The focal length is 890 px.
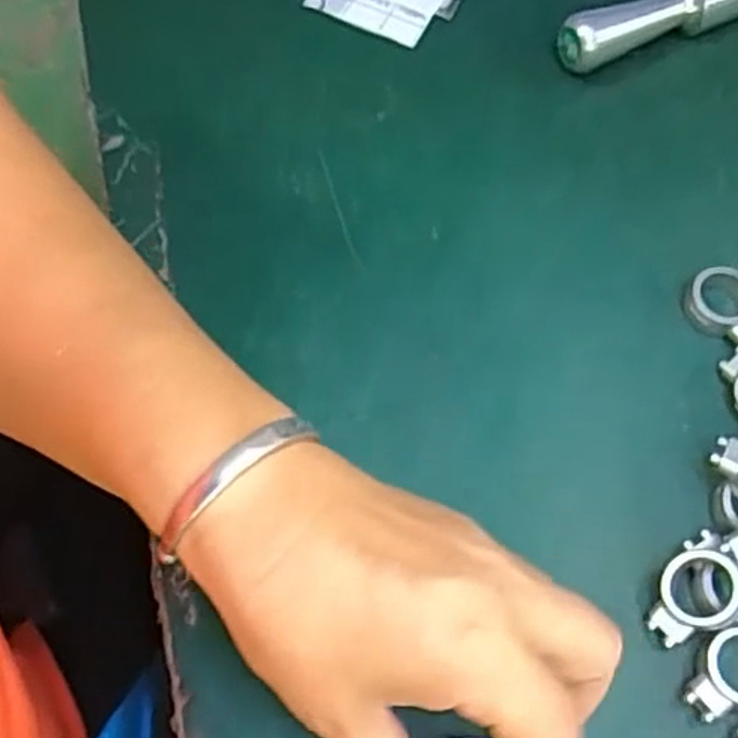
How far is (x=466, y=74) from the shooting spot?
407mm

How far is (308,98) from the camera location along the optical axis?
39.6 cm

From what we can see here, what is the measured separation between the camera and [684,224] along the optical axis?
37.5cm

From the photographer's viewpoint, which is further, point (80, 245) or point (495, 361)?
point (495, 361)

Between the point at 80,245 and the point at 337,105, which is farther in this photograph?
the point at 337,105

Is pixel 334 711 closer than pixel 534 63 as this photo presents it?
Yes

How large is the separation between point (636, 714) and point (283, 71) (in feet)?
0.975

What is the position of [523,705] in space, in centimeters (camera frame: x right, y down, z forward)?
(4.0, 8.6, 22.0)

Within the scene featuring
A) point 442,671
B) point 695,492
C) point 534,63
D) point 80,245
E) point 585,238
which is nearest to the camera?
point 442,671

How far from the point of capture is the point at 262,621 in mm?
217

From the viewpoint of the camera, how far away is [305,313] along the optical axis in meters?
0.351

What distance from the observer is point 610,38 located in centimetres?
40.2

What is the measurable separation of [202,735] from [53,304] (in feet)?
0.453

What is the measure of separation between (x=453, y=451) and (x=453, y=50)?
0.189 metres

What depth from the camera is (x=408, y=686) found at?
218mm

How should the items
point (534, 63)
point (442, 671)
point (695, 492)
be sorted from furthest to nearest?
point (534, 63)
point (695, 492)
point (442, 671)

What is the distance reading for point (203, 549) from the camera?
0.224m

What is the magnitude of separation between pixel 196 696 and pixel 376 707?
0.076 m

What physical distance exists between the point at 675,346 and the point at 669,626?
0.371 feet

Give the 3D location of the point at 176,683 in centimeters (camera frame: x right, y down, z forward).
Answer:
(-6.2, 10.1, 27.5)

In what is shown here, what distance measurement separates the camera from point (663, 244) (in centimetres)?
37.1

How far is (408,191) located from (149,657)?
0.951ft

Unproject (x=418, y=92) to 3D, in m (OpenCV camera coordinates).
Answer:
(0.021, -0.115, 0.399)
